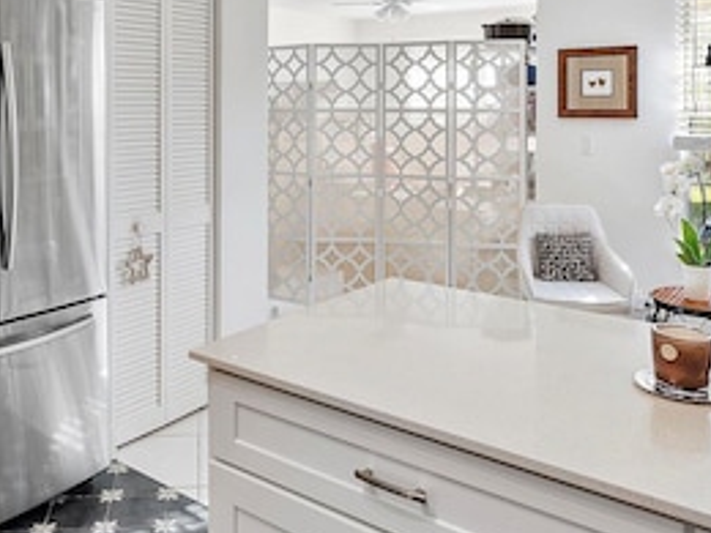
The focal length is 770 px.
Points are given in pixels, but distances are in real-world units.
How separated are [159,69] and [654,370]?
238 centimetres

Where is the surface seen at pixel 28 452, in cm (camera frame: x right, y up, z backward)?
(-110, -61, -258)

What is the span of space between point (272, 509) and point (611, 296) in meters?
3.13

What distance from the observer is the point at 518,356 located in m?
1.65

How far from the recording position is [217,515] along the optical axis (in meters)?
1.64

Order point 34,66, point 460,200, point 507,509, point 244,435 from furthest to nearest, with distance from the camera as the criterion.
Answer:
1. point 460,200
2. point 34,66
3. point 244,435
4. point 507,509

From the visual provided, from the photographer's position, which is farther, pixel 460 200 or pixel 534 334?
pixel 460 200

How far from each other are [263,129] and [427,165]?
152 cm

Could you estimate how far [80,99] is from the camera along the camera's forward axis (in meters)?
2.57

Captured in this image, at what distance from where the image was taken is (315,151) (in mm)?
5114

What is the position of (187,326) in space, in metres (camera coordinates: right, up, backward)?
(-0.79, -0.26, -3.55)

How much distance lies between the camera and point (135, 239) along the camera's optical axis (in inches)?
125

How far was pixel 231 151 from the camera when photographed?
3597 millimetres

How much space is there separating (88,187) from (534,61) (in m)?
3.28

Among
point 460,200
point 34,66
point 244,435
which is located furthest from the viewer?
point 460,200

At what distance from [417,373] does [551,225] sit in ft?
10.5

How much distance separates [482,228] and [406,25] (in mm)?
5394

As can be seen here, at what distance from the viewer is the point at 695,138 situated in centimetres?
448

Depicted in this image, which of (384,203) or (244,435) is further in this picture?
(384,203)

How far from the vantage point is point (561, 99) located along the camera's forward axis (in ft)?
15.7

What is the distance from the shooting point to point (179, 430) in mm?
3499

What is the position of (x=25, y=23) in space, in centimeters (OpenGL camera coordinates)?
(-108, 80, -233)

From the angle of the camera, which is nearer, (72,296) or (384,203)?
(72,296)
